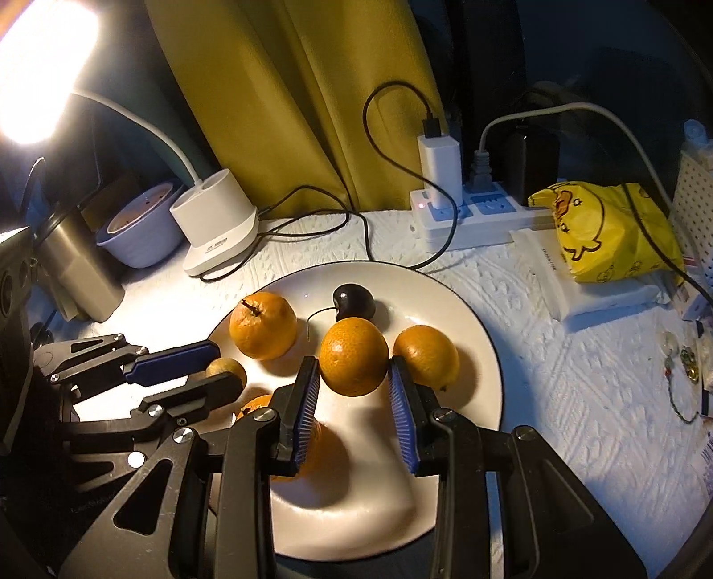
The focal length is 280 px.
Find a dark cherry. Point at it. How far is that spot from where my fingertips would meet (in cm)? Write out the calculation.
Where the fingertips would meet: pixel (355, 367), depth ~ 12.9 cm
Dark cherry: pixel (353, 303), depth ~ 16.6 cm
Ahead = object depth - fingertip depth = 16.6 - 12.9 = 3.7 cm
Right of the fingertips ~ -0.1 cm
Down from the fingertips ~ -2.9 cm
Straight-line distance = sqrt(ahead**2 + right**2 + down**2) = sqrt(3.7**2 + (-0.1)**2 + (-2.9)**2) = 4.7 cm
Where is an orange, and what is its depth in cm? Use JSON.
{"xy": [354, 356], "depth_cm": 10.9}
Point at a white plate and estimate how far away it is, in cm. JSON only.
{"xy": [473, 321], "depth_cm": 13.4}
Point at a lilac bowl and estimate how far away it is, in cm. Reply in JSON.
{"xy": [138, 232], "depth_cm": 25.2}
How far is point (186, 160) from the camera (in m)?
0.246
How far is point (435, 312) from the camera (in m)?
0.154
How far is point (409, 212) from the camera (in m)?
0.274
